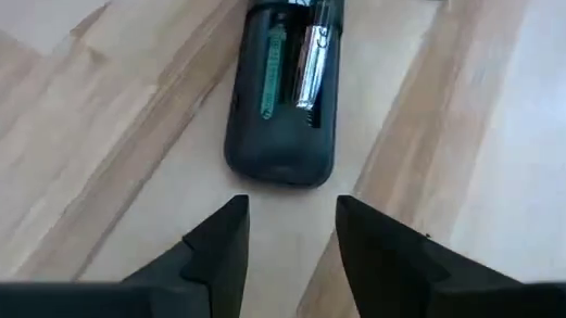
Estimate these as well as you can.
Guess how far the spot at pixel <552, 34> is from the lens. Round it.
0.20 metres
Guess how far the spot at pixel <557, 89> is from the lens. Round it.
0.18 metres
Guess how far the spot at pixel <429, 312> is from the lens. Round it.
0.06 metres
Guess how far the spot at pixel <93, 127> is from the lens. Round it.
0.13 metres
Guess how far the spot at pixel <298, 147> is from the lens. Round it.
0.13 metres
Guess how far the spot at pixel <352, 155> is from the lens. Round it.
0.15 metres
